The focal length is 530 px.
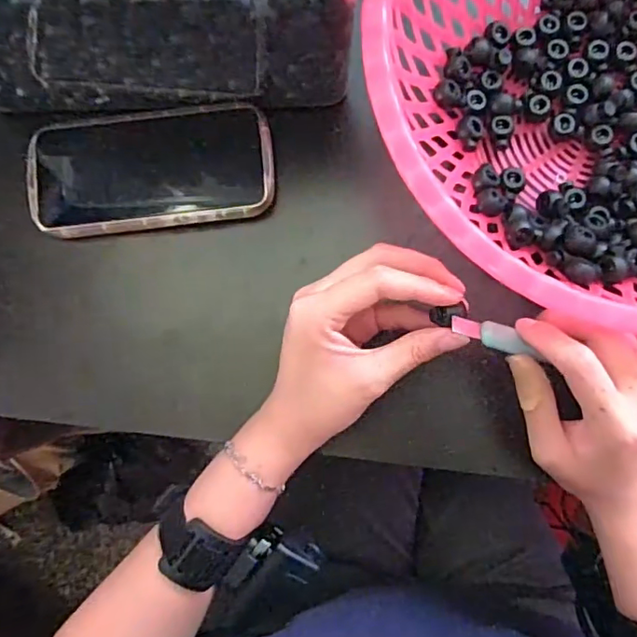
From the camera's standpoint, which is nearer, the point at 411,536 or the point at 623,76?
the point at 623,76

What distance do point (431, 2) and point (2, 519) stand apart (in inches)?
48.46

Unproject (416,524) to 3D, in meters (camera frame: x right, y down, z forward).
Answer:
(0.097, 0.192, 0.483)

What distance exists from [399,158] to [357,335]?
10.6 cm

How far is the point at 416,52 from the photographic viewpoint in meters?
0.322

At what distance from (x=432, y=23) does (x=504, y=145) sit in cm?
8.7

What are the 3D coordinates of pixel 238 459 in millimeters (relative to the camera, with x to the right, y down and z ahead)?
(-41, 81, 310)

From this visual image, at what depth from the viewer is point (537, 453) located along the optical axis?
276mm

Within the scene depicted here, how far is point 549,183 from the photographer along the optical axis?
33.5cm

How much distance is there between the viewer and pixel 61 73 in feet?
1.139

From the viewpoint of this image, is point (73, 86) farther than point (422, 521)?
No

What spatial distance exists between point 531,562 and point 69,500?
95.9cm

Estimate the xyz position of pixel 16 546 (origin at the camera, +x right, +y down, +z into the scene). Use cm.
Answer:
(-59.1, 46.4, 117.3)

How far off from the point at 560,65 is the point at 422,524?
39.4cm

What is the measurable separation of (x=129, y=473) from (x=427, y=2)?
35.41 inches

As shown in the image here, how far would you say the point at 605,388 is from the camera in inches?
9.32

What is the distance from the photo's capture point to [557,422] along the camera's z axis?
0.881 ft

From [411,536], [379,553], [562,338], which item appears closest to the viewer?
[562,338]

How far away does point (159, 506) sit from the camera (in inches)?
13.10

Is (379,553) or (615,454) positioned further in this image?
(379,553)

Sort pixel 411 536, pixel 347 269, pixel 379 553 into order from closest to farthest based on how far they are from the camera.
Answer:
pixel 347 269 < pixel 379 553 < pixel 411 536

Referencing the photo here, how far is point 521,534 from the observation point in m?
0.447

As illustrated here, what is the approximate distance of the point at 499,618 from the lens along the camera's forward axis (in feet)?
1.426
